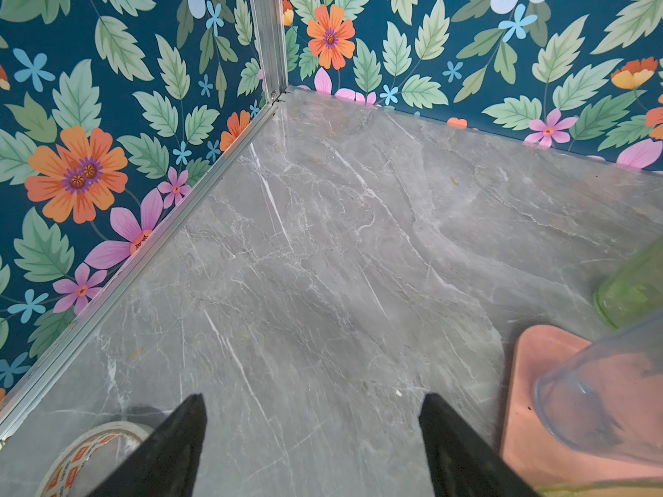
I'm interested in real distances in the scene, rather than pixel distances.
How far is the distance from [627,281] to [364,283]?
0.239m

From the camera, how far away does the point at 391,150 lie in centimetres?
43.6

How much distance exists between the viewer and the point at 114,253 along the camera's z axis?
35.2 centimetres

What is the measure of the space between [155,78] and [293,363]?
36.3 cm

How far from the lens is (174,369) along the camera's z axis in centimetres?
25.7

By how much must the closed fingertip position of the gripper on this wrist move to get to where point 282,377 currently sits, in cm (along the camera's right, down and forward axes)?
(-4.0, 6.2, 16.4)

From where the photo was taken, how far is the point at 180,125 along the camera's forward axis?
1.299ft

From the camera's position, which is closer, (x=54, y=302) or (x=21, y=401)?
(x=21, y=401)

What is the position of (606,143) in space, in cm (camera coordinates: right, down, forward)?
(41.1, -14.8, 44.5)

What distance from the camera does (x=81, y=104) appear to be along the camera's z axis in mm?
272

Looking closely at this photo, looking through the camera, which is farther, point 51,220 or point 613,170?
point 613,170

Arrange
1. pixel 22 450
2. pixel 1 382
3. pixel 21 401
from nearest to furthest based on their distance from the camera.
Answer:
pixel 22 450
pixel 21 401
pixel 1 382

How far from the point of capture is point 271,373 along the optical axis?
10.21 inches

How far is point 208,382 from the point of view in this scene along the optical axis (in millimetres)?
252

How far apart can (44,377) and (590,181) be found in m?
0.686

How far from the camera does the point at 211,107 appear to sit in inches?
17.41

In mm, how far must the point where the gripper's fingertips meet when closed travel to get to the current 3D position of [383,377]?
188

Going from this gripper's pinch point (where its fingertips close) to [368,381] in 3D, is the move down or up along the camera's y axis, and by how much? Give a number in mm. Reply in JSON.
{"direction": "down", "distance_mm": 64}

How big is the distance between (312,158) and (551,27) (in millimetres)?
344

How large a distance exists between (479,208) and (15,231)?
51.4 cm

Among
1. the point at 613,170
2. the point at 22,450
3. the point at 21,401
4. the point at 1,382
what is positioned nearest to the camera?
the point at 22,450

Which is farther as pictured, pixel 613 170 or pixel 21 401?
pixel 613 170

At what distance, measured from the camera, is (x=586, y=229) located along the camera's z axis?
1.196 feet

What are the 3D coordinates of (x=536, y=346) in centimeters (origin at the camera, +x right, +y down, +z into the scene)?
(19.7, 8.8, 28.0)

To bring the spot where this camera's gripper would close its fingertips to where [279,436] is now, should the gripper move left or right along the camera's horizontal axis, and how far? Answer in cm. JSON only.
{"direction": "left", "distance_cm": 3.9}

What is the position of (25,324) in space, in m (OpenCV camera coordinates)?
(-0.328, 0.077, 0.277)

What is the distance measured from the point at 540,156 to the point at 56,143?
611 millimetres
